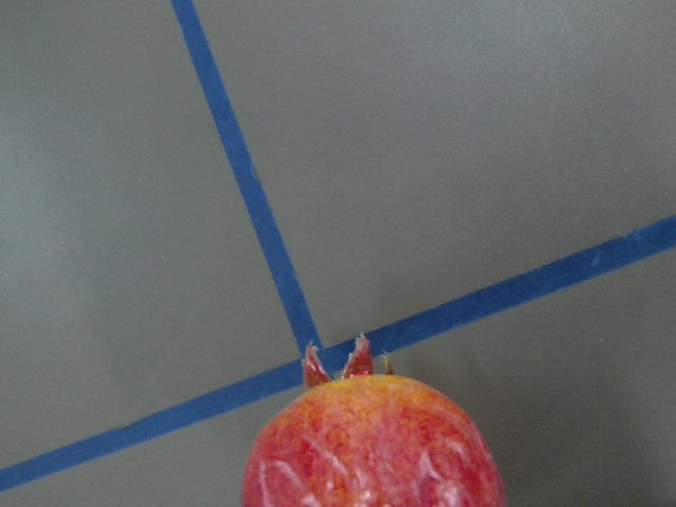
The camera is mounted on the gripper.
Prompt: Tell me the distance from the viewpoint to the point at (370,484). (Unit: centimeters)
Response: 11.8

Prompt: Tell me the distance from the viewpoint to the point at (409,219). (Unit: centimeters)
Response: 18.7

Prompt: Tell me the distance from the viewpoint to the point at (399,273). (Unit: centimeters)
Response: 18.7

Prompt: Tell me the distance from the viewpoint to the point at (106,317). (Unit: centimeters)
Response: 22.4

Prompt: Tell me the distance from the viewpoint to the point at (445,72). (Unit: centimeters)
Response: 18.6

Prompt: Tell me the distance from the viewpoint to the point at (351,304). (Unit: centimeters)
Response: 19.2

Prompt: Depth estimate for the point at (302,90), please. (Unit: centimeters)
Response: 20.2

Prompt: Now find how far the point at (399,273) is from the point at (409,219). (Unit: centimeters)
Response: 2.1

